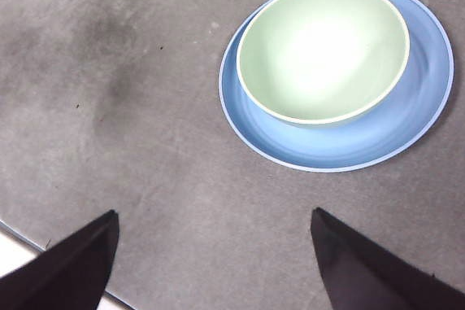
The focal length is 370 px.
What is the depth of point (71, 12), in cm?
51.2
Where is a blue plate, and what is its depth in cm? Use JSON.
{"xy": [366, 141], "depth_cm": 31.5}
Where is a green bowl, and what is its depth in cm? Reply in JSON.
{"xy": [323, 53], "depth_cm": 36.3}
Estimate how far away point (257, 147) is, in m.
0.332
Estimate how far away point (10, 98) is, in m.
0.483
